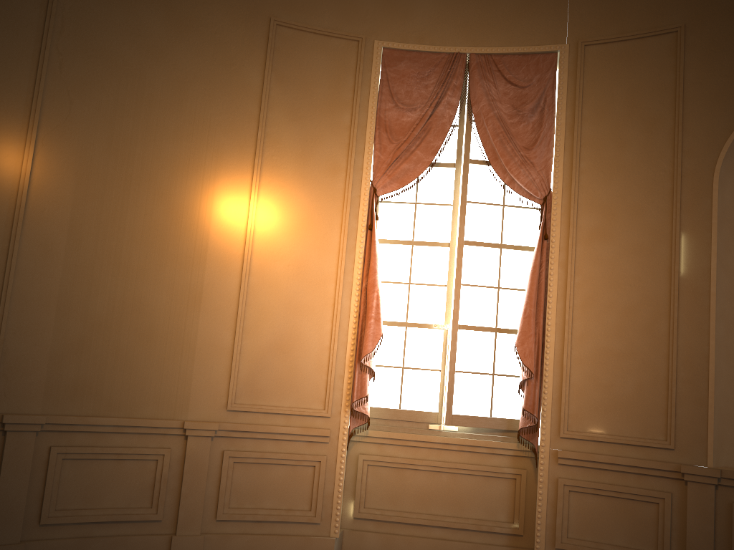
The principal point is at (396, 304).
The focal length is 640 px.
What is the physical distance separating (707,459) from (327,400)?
243 cm

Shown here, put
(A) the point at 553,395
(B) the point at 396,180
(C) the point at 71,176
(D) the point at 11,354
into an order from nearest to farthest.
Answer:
(D) the point at 11,354, (C) the point at 71,176, (A) the point at 553,395, (B) the point at 396,180

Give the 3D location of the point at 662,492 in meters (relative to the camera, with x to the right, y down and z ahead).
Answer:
(1.63, 1.15, 3.90)

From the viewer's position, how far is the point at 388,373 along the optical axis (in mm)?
4699

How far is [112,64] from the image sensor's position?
4074mm

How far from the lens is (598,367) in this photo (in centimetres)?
421

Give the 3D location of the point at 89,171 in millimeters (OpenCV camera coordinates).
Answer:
(-1907, -827, 3956)

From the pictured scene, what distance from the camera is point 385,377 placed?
15.4ft

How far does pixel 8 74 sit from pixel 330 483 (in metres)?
3.20

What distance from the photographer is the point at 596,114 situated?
4.46 m

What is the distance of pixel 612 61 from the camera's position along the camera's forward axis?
447 centimetres

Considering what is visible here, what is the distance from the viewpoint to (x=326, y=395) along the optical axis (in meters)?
4.40

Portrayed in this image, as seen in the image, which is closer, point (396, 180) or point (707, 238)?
point (707, 238)

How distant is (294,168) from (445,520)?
273 cm

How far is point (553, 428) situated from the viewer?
13.9 ft

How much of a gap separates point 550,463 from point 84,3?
4200mm

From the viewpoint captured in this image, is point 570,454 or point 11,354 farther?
point 570,454

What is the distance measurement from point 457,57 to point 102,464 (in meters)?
3.72

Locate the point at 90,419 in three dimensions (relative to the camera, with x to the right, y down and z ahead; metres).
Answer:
(-1.85, 0.69, 3.84)

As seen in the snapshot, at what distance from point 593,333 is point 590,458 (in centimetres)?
82

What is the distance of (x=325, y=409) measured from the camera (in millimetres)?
4386

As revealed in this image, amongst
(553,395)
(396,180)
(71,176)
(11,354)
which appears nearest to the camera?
(11,354)

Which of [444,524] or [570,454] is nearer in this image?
[570,454]
